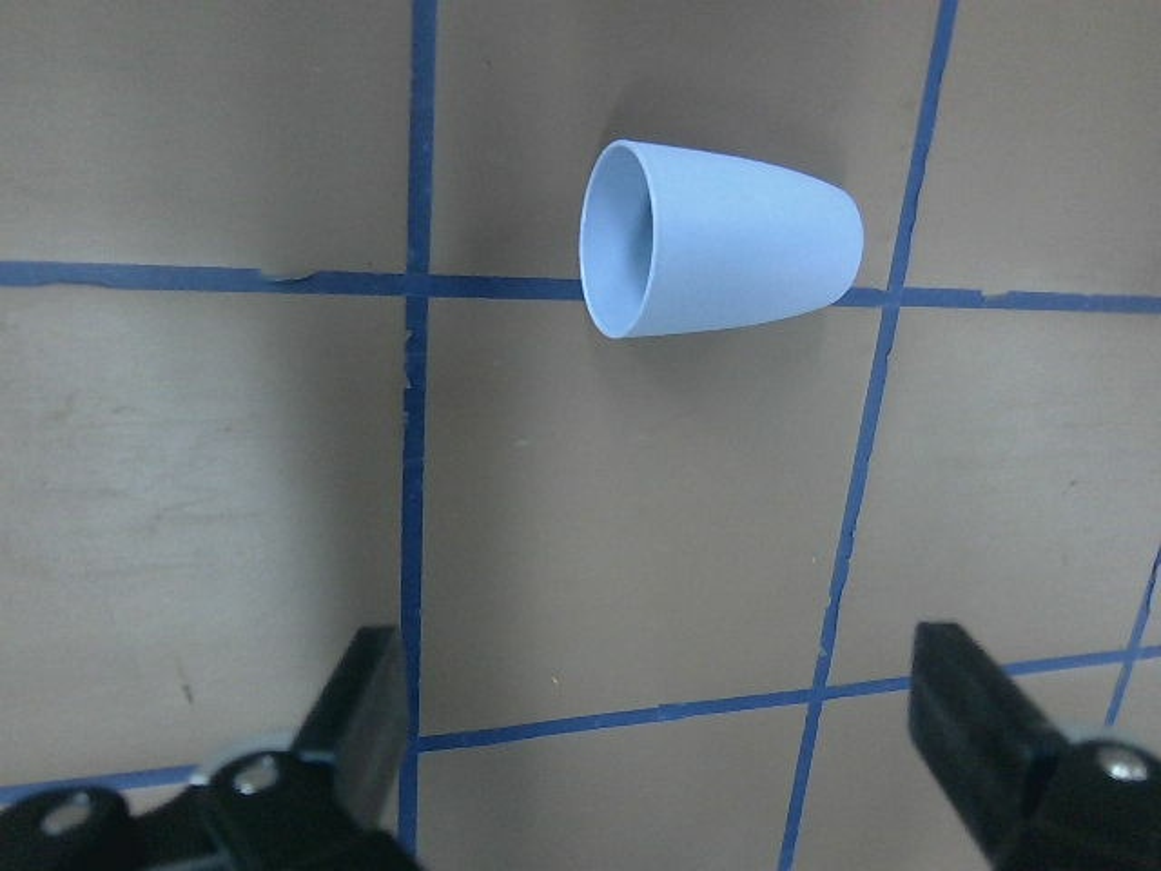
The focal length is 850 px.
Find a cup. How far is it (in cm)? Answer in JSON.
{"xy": [699, 240], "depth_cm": 32.3}
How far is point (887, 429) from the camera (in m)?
0.46
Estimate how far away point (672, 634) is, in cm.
46.2
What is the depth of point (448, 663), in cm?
43.0
